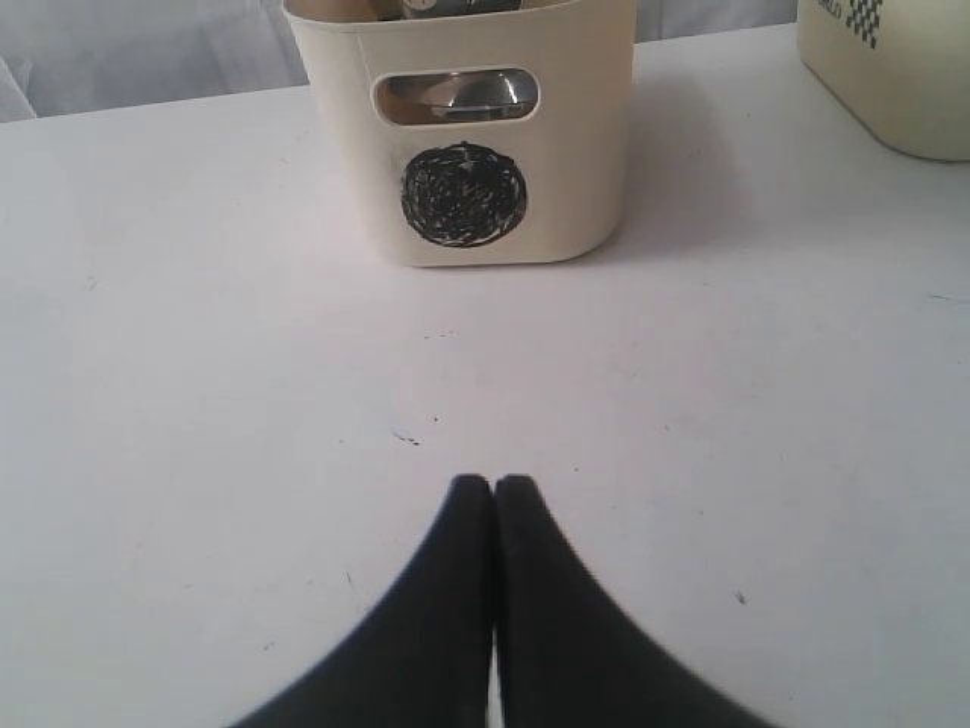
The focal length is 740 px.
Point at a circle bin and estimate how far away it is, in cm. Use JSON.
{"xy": [476, 128], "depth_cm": 36.3}
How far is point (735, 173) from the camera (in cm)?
48.3
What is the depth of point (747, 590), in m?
0.258
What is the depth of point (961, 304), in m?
0.364
